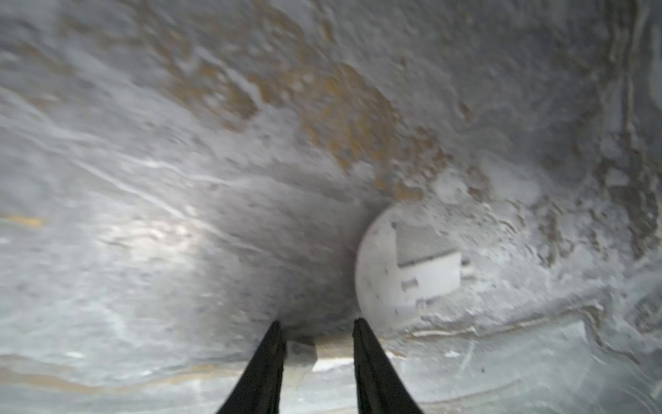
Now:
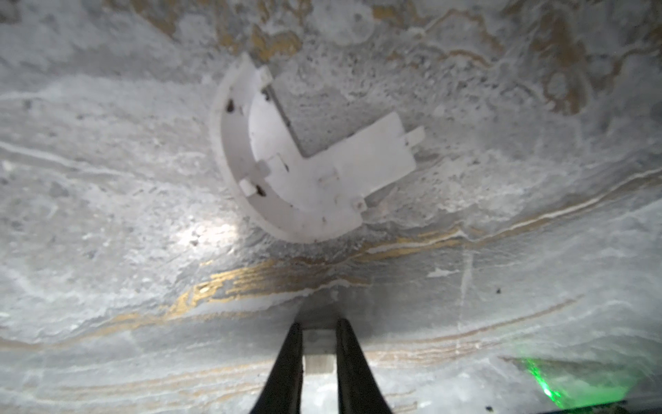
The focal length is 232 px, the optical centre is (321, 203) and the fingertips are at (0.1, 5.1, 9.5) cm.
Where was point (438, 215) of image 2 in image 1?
[463, 315]
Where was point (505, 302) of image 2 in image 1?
[484, 379]
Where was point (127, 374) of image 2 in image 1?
out of view
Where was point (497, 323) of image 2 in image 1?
[475, 393]
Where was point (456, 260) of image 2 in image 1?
[464, 346]
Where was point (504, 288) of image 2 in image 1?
[486, 368]
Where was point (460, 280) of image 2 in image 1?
[462, 360]
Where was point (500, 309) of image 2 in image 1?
[480, 383]
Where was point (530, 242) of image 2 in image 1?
[508, 339]
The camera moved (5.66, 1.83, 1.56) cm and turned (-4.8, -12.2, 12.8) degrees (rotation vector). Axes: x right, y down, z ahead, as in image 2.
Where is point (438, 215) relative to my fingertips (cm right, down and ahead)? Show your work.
In image 1: (463, 315)
Lens distortion: small
With the camera's turn undone = (463, 315) rotated by (4.8, 12.2, -12.8) degrees = (560, 266)
Parallax in x = 560 - 438 = 122 px
Pixels from centre = 560 - 321 = 239 px
Depth = (focal length · move right - pixels from centre · move ahead) / parallax = (232 · 5.66 - 239 · 1.56) / 122 = (1313.12 - 372.84) / 122 = 940.28 / 122 = 7.7 cm
Right of the camera = (x - centre x) · depth / focal length = (438 - 321) · 7.7 / 232 = 3.9 cm
Down from the camera = (y - centre y) · depth / focal length = (215 - 203) · 7.7 / 232 = 0.4 cm
Offset = (right, down, depth) - fingertips = (3.9, 0.4, 7.7) - (0.1, 5.1, 9.5) = (3.8, -4.7, -1.8) cm
Is that point where the fingertips would close? no
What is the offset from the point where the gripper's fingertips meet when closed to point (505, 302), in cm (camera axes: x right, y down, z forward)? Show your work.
In image 1: (484, 379)
Lens distortion: small
With the camera's turn undone = (484, 379) rotated by (4.8, 12.2, -12.8) degrees = (601, 333)
Parallax in x = 601 - 505 = 96 px
Pixels from centre = 601 - 321 = 280 px
Depth = (focal length · move right - pixels from centre · move ahead) / parallax = (232 · 5.66 - 280 · 1.56) / 96 = (1313.12 - 436.8) / 96 = 876.32 / 96 = 9.1 cm
Right of the camera ≈ 7.3 cm
Down from the camera ≈ 3.7 cm
Offset = (right, down, depth) - fingertips = (7.3, 3.7, 9.1) - (0.1, 5.1, 9.5) = (7.2, -1.4, -0.4) cm
Is that point where the fingertips would close? no
